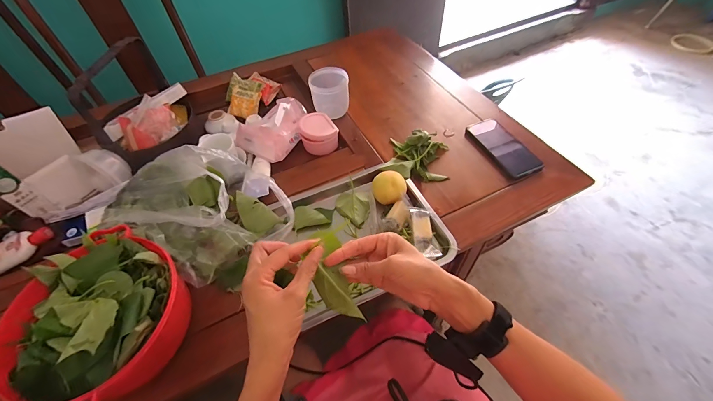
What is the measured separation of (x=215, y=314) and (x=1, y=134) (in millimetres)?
570

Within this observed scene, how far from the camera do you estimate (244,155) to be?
679mm

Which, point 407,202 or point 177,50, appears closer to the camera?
point 407,202

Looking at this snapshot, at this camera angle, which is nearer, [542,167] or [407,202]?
[407,202]

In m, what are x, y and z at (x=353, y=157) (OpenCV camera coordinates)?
(-0.008, -0.093, 0.683)

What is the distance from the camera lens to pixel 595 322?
3.712 ft

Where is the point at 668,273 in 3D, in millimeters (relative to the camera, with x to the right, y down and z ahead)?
(1253, 292, 1253)

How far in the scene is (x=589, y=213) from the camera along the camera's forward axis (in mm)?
1442

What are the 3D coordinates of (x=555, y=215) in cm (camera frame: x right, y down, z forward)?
(88.5, 6.5, 139.0)

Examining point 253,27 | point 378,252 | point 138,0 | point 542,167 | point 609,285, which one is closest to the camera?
point 378,252

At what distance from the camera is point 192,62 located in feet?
4.179

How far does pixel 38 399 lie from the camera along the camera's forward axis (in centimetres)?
35.6

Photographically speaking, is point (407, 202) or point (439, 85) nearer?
point (407, 202)

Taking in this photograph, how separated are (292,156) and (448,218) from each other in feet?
1.255

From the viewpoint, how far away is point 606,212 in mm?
1441

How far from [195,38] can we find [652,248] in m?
2.183

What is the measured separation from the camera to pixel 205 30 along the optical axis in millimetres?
1389

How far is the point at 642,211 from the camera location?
1441 millimetres

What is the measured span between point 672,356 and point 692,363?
2.21 inches

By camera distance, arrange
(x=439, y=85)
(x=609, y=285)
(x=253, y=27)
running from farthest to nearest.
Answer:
(x=253, y=27), (x=609, y=285), (x=439, y=85)

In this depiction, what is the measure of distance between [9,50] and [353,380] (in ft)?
4.980

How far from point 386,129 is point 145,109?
536 millimetres

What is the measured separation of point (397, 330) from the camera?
26.17 inches
